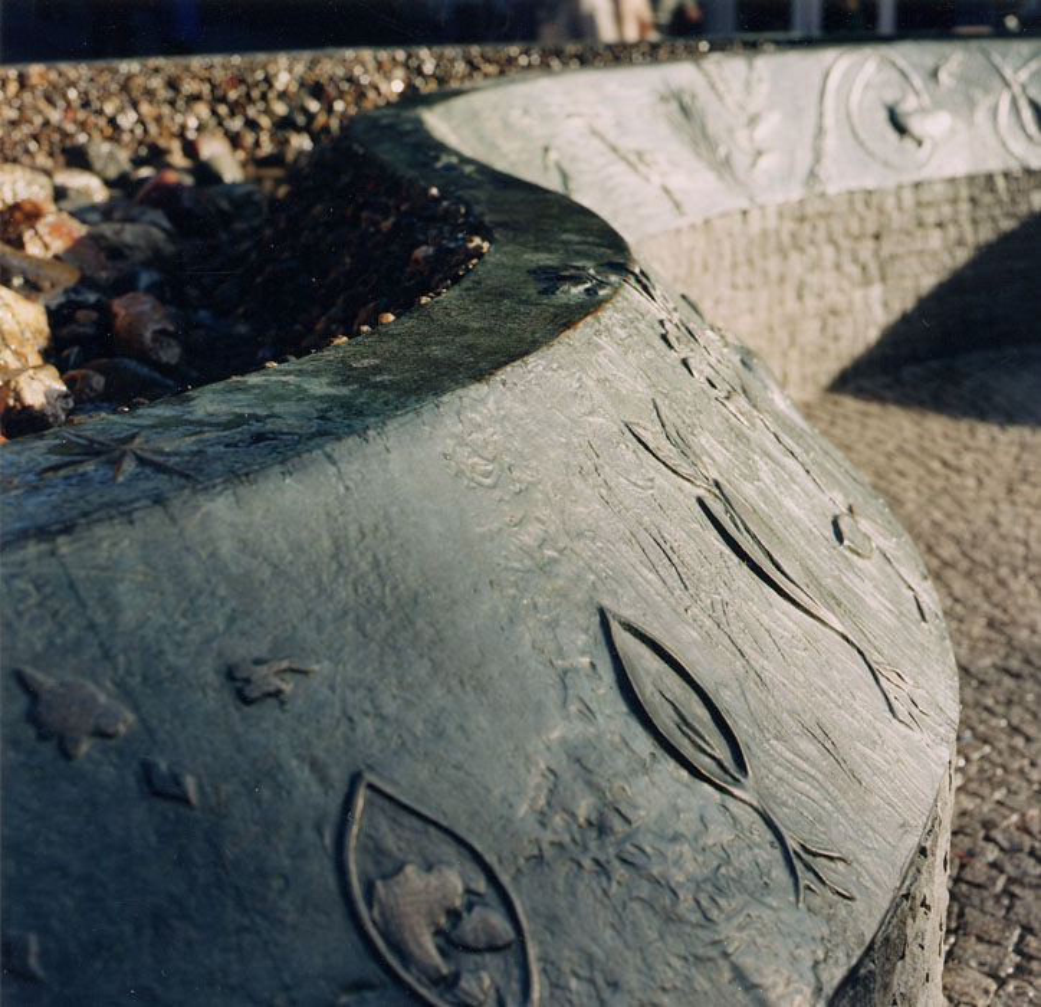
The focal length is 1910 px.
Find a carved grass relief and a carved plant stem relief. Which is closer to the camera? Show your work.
Carved grass relief: pixel (765, 557), depth ≈ 123.2 cm
Carved plant stem relief: pixel (706, 741), depth ≈ 108.7 cm
Depths: 108.7 < 123.2
Closer: carved plant stem relief
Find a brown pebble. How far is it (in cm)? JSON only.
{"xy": [145, 328], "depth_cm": 169.9}
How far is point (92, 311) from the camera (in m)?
1.766
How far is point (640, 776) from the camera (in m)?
1.051
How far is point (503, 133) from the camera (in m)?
2.399
